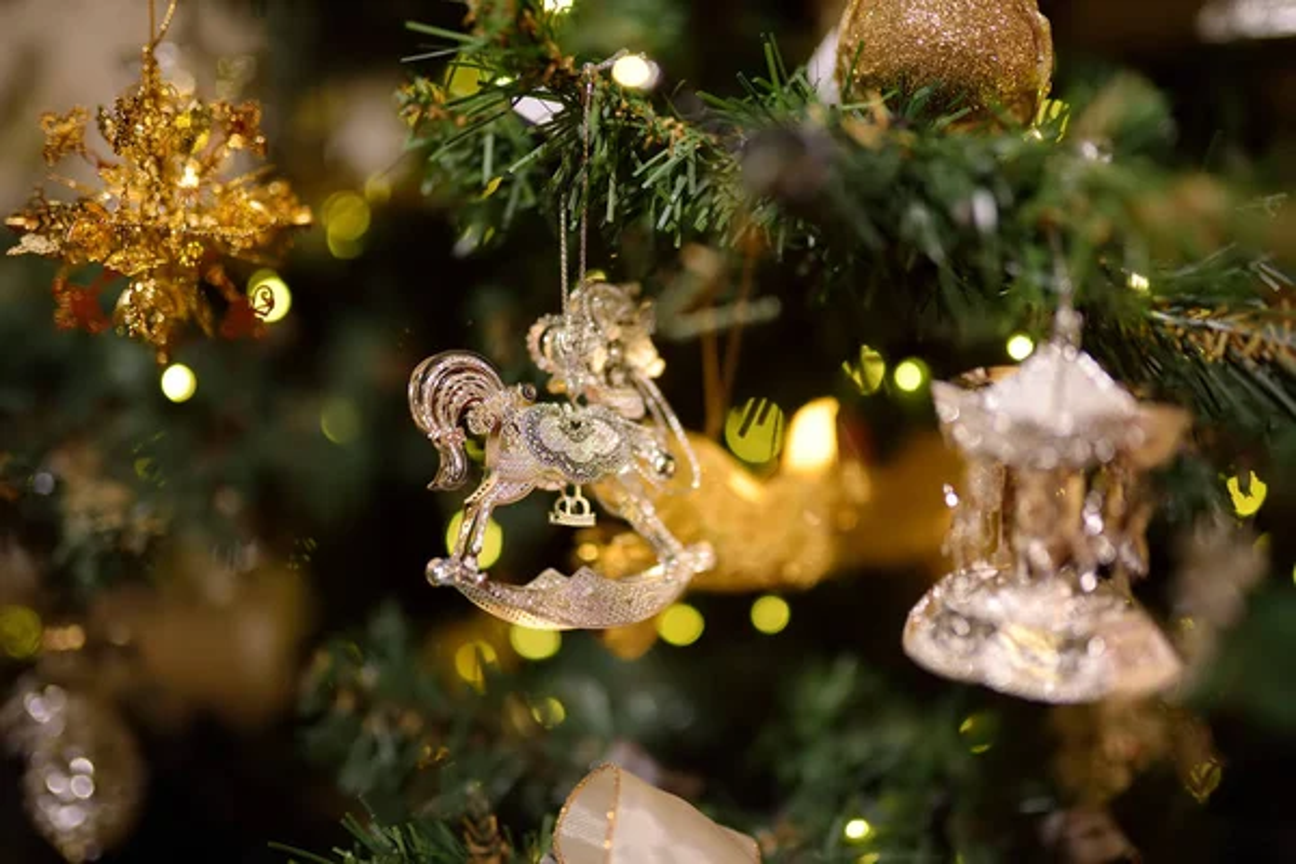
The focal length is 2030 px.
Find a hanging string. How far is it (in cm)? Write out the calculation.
Pixel: (584, 180)
Endpoints: (564, 314), (597, 63)
Span in pixels = √((597 - 564)² + (314 - 63)²) = 253 px
Physical span ≈ 7.2 cm
Depth = focal length · physical span / span in pixels = 2030 · 7.2 / 253 = 57.8 cm
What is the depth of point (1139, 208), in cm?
47.9
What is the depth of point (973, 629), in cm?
52.4
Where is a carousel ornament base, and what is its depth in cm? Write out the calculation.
Pixel: (1040, 638)
Endpoints: (910, 618), (1178, 659)
Span in pixels = √((1178 - 910)² + (659 - 618)²) = 271 px
Physical span ≈ 6.9 cm
Depth = focal length · physical span / span in pixels = 2030 · 6.9 / 271 = 51.7 cm
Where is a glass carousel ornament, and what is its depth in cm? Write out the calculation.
Pixel: (1050, 534)
Endpoints: (1042, 698), (1063, 305)
Span in pixels = √((1063 - 1042)² + (698 - 305)²) = 394 px
Physical span ≈ 10.1 cm
Depth = focal length · physical span / span in pixels = 2030 · 10.1 / 394 = 52.0 cm
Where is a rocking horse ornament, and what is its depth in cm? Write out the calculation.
Pixel: (562, 456)
Endpoints: (571, 625), (588, 68)
Span in pixels = √((588 - 571)² + (625 - 68)²) = 557 px
Physical span ≈ 16.8 cm
Depth = focal length · physical span / span in pixels = 2030 · 16.8 / 557 = 61.2 cm
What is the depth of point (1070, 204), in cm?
48.7
